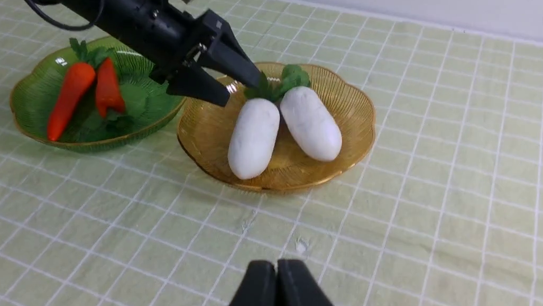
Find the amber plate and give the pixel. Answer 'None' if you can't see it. (208,130)
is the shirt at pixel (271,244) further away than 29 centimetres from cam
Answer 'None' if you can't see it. None
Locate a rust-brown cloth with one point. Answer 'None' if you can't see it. None
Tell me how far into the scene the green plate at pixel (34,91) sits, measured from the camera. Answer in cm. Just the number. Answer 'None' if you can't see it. 68.1
